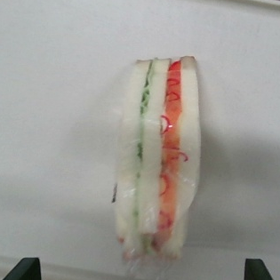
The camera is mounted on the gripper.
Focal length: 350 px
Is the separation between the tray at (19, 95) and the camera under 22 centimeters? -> No.
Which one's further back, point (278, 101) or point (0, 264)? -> Point (0, 264).
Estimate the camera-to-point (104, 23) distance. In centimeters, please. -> 26.4 centimeters.
